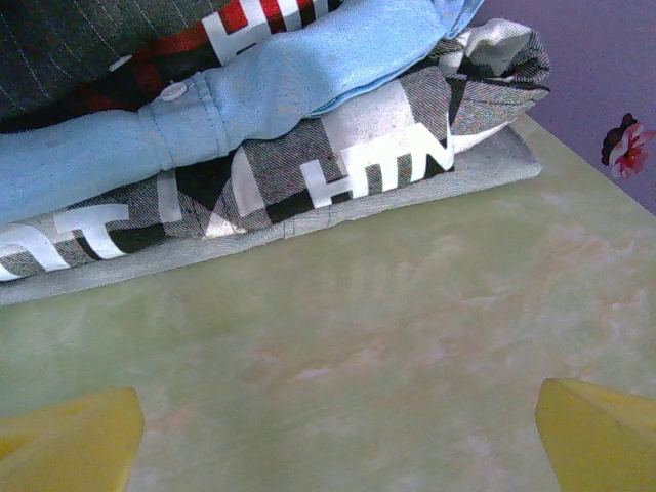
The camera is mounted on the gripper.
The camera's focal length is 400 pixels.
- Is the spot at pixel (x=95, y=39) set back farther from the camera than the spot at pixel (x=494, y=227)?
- no
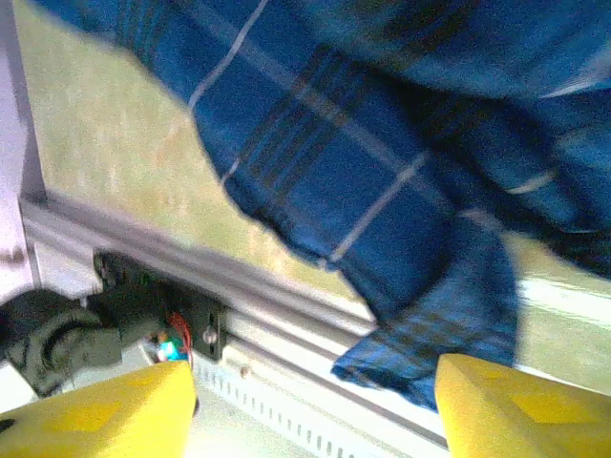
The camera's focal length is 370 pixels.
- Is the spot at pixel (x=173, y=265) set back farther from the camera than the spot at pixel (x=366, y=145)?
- yes
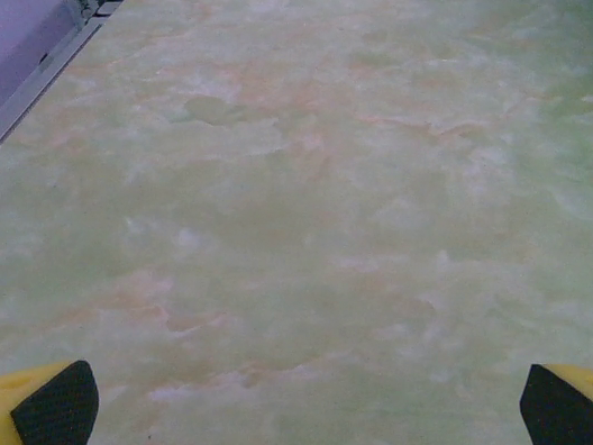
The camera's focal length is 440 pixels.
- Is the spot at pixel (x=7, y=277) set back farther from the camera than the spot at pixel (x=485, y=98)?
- no
